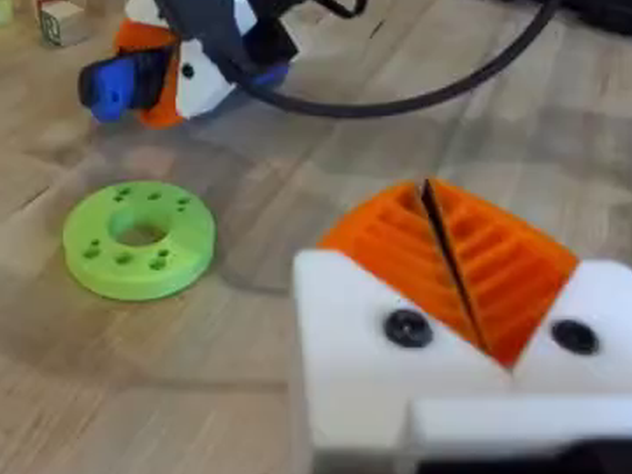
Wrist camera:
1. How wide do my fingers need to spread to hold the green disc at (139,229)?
I'd estimate 8.5 cm.
